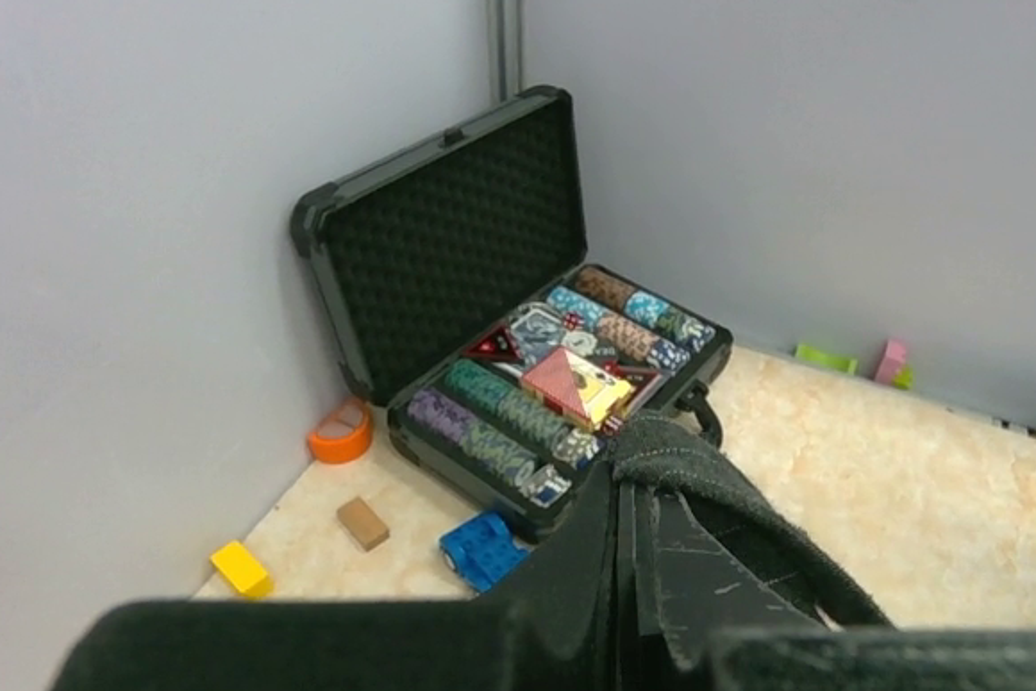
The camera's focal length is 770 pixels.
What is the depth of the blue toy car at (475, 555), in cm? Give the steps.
Actual size ~ 5.6 cm
Edges: (455, 571), (508, 530)
Size in the image = sqrt((508 - 455)**2 + (571 - 530)**2) = 67 px
Distance from the camera = focal length * actual size / size in the image = 770 * 5.6 / 67 = 64.4 cm
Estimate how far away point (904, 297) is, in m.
0.888
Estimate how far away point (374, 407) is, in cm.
80.4
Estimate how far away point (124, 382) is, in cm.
53.4
